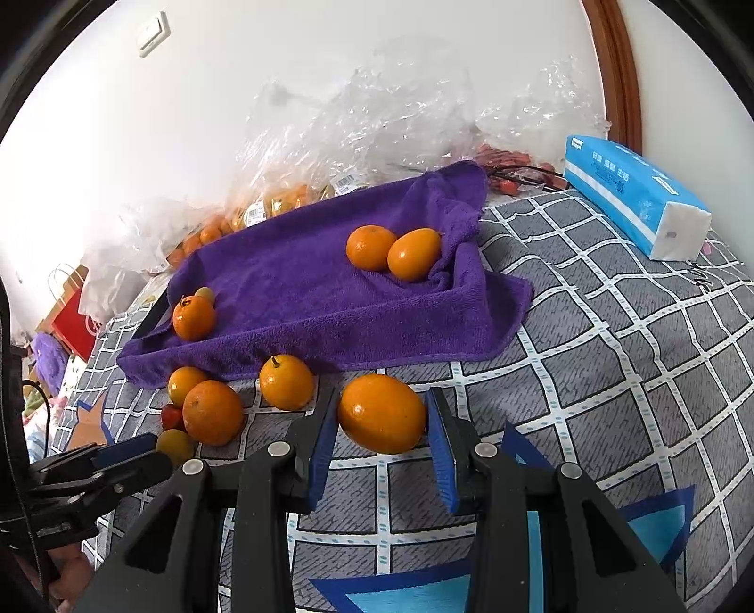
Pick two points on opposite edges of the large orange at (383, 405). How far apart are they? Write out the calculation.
Physical size ≈ 3.1 cm
Endpoints: (376, 453), (389, 375)
Size in the image = √((389 − 376)² + (453 − 375)²) = 79 px
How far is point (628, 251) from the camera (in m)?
0.158
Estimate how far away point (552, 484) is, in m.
0.062
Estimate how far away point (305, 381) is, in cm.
15.2
